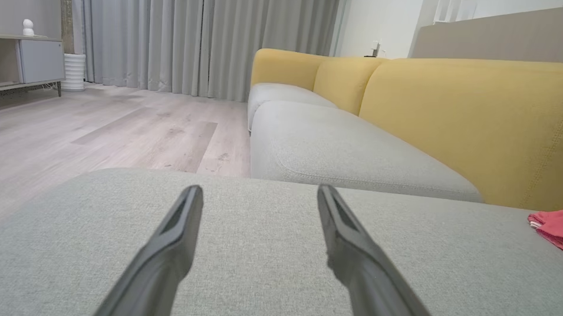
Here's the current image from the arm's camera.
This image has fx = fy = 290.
**In this photo, does the surface at x=209, y=32 lie less than 6 m from the point the shot was taken from?**
yes

**How far would I have to move to get from the surface at x=209, y=32 to the surface at x=408, y=211 in a straight line, in metres? Roughly is fine. Digits only.**
3.5

**Depth of the surface at x=401, y=172 from the viewer, in metres? Roughly is fine. Digits only.**
0.7

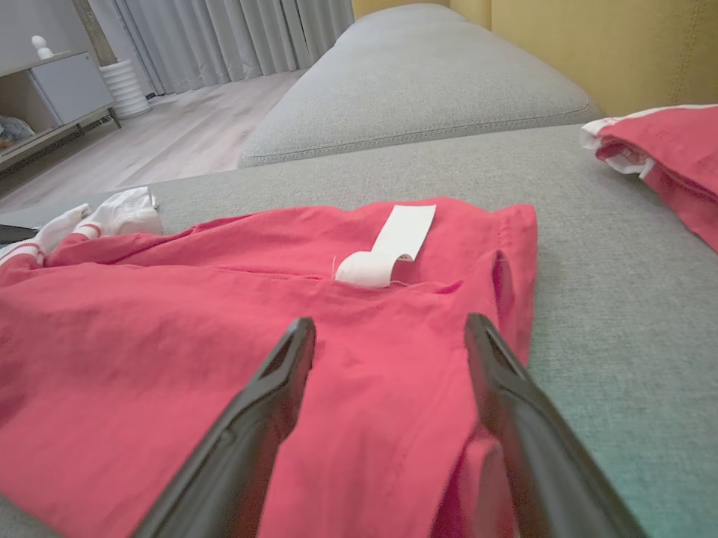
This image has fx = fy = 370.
**In this photo, does the surface at x=238, y=290 lie less than 0.1 m from the point the shot was taken from?**
no

**How far would I have to move to get from the surface at x=493, y=152 to the surface at x=315, y=45 in a straight line, in metres? Roughly is fine. Digits only.**
3.5

**Depth of the surface at x=265, y=199 from the viewer, in metres? Roughly is fine. Digits only.**
0.3

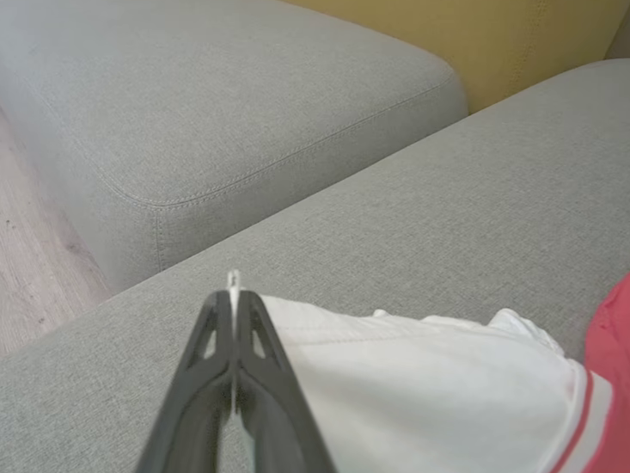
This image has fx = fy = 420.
**In this photo, does the surface at x=287, y=241 lie less than 0.2 m from the point the shot was taken from?**
no

**How far would I have to move to get from the surface at x=461, y=184 to the surface at x=616, y=42 in a straight line, in metres? Roughly is fine. Digits only.**
0.6

**Depth of the surface at x=21, y=463 from the viewer, in metres? Roughly is fine. Digits only.**
0.2

